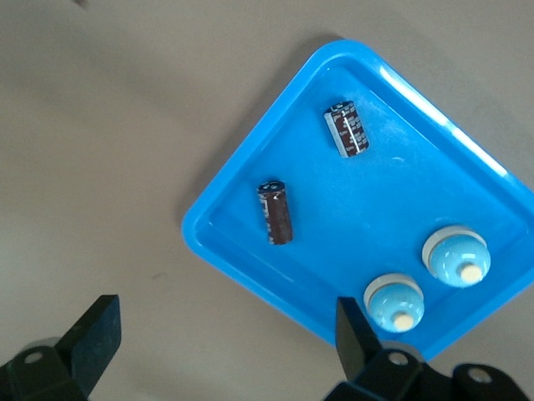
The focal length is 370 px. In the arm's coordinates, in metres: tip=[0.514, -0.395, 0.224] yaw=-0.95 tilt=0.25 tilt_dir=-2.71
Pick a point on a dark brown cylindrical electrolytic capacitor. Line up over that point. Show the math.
Dark brown cylindrical electrolytic capacitor: pixel (272, 191)
Going straight down, the gripper lands at: (251, 164)
Offset right in the image ≈ 0.021 m
Offset up in the image ≈ -0.020 m
Image right, in the arm's axes = (cos(yaw), sin(yaw)) = (cos(-0.95), sin(-0.95)) = (0.582, -0.813)
Image up, in the arm's axes = (-sin(yaw), cos(yaw)) = (0.813, 0.582)
Move = offset right × image right + offset up × image up = 0.021 × (0.582, -0.813) + (-0.020) × (0.813, 0.582) = (-0.004, -0.029) m
New position = tip + move = (0.514, -0.395) + (-0.004, -0.029) = (0.510, -0.424) m
Distance to move = √((-0.004)² + (-0.029)²) = 0.029 m
Lined up before the move (within 0.02 m)? 0.029 ≥ 0.02, so no
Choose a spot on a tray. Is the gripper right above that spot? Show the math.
Tray: pixel (366, 210)
Going straight down, the gripper lands at: (251, 164)
Offset right in the image ≈ 0.123 m
Offset up in the image ≈ -0.053 m
Image right, in the arm's axes = (cos(yaw), sin(yaw)) = (cos(-0.95), sin(-0.95)) = (0.582, -0.813)
Image up, in the arm's axes = (-sin(yaw), cos(yaw)) = (0.813, 0.582)
Move = offset right × image right + offset up × image up = 0.123 × (0.582, -0.813) + (-0.053) × (0.813, 0.582) = (0.028, -0.131) m
New position = tip + move = (0.514, -0.395) + (0.028, -0.131) = (0.542, -0.526) m
Distance to move = √(0.028² + (-0.131)²) = 0.134 m
Lined up (within 0.02 m)? 0.134 ≥ 0.02, so no
